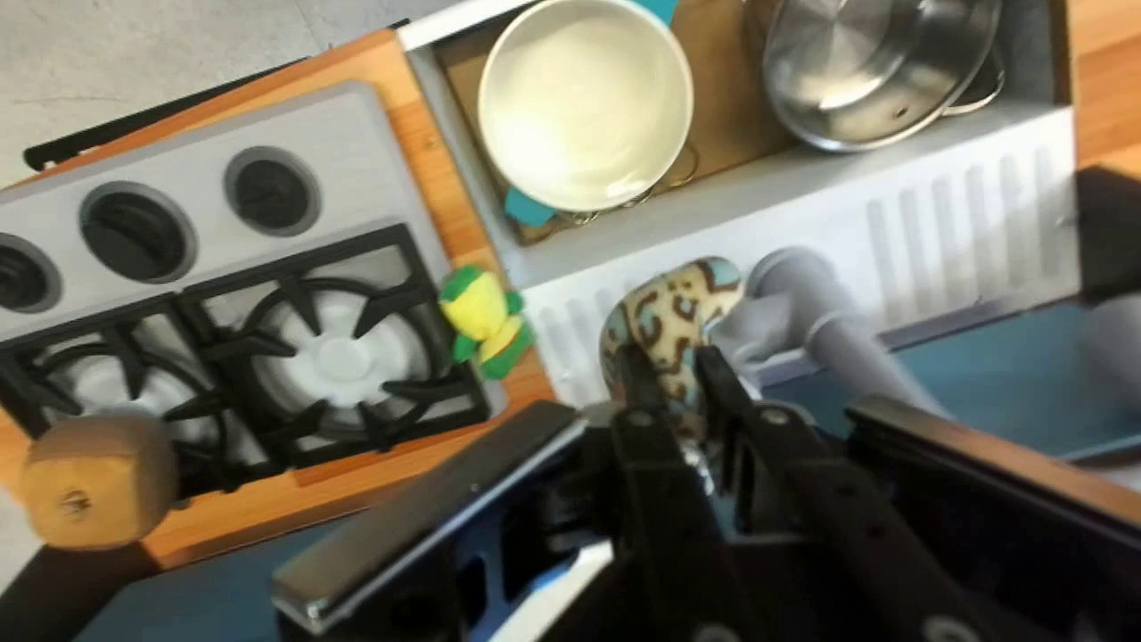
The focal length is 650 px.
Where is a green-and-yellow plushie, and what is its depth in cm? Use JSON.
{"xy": [485, 322], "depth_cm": 37.2}
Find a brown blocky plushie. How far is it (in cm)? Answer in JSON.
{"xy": [99, 482], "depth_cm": 34.9}
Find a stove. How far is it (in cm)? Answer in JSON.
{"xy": [357, 135], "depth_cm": 32.9}
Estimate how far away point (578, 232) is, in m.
0.443
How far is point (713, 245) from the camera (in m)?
0.386
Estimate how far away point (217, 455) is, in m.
0.408
